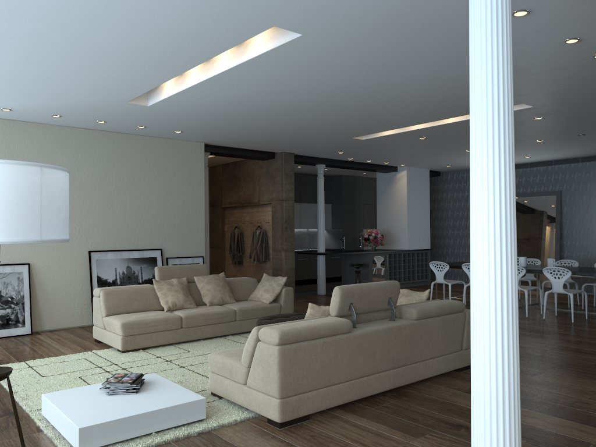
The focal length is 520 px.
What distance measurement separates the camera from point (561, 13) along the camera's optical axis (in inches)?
150

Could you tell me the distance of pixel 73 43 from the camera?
4345 millimetres

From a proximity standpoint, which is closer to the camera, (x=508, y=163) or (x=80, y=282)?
(x=508, y=163)

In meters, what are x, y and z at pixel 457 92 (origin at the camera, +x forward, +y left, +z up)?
(5.98, -1.85, 1.51)

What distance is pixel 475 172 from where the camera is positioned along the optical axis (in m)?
2.00

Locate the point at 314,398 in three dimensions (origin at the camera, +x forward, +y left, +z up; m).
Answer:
(3.84, -0.12, -1.31)

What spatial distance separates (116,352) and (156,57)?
337 cm

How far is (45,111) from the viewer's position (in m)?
6.73

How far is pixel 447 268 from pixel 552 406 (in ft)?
18.0

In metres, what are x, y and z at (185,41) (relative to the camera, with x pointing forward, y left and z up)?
(4.31, 0.94, 1.52)

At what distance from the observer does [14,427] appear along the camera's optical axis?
3736mm

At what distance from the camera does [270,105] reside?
651 centimetres

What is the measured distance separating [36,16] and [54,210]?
6.94 ft

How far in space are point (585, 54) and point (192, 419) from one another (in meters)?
4.59

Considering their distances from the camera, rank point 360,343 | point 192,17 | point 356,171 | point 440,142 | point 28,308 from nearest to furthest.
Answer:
point 192,17
point 360,343
point 28,308
point 440,142
point 356,171

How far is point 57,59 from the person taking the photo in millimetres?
4733

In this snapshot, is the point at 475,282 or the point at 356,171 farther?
the point at 356,171

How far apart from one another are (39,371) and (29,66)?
3.00 metres

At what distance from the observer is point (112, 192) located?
26.5ft

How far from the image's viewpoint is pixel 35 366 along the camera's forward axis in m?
5.36

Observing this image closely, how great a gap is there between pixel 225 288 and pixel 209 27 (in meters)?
4.12

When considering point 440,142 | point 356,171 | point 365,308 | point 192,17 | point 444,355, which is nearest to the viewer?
point 192,17

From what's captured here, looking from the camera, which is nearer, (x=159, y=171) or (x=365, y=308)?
(x=365, y=308)
